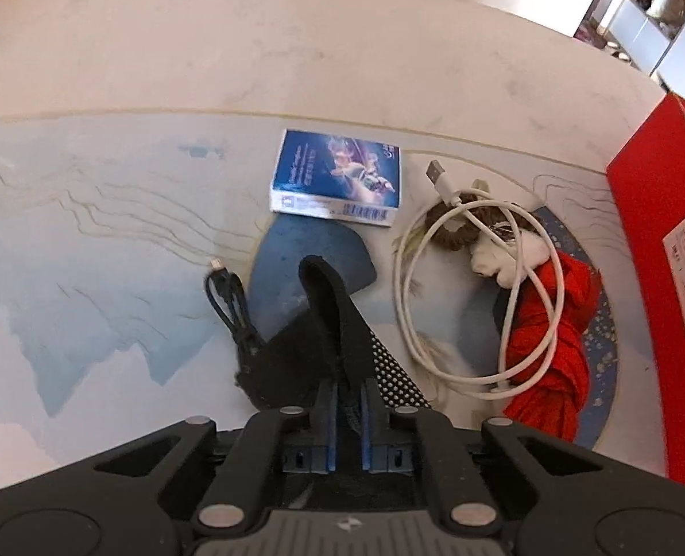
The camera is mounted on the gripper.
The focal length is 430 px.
**How far does the surface at 283,162 lie from the point of view of this shot?
A: 24.5 centimeters B: 9.1 centimeters C: 14.9 centimeters**
A

**Along the viewing direction, how far away is the surface at 62,323?
A: 9.8 centimeters B: 20.7 centimeters**
B

**the depth at the surface at 530,162?
A: 51.1 centimeters B: 32.3 centimeters**
B

